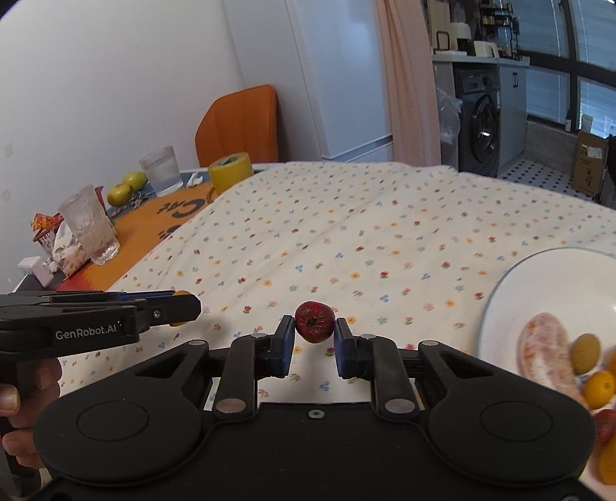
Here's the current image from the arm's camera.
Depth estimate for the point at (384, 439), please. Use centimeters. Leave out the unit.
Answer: 4.7
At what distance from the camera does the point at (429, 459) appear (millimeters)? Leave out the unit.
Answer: 40
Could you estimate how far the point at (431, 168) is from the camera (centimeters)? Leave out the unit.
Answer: 39.4
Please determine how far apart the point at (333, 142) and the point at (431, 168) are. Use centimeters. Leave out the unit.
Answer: 60.9
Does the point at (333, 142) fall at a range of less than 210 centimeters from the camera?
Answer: yes
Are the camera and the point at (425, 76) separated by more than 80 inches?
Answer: no
